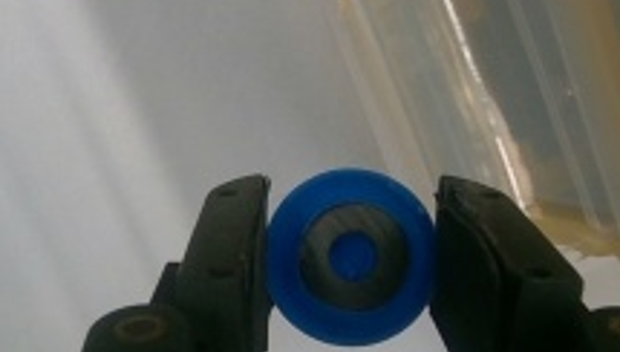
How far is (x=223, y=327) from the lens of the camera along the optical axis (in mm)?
74

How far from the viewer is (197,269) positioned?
7.7 centimetres

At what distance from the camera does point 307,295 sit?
0.092 metres

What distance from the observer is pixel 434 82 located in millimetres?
319

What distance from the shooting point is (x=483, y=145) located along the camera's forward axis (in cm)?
31.1

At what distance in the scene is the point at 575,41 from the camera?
205mm

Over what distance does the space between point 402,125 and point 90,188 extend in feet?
0.642

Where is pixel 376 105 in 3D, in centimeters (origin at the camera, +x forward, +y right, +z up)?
(41.3, 4.3, 4.6)

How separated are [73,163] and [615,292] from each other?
390 millimetres

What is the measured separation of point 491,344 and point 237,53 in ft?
1.108

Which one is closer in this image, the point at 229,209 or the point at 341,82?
the point at 229,209

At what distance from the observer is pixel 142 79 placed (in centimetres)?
38.3

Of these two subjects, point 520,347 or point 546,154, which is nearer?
point 520,347

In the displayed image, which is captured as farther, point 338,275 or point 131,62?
point 131,62

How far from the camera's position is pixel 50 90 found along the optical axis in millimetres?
372

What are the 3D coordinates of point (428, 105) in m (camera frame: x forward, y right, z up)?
(0.369, 0.069, 0.041)

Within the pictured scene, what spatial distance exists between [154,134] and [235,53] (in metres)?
0.071

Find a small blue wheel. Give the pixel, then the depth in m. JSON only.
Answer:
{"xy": [353, 258], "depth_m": 0.090}
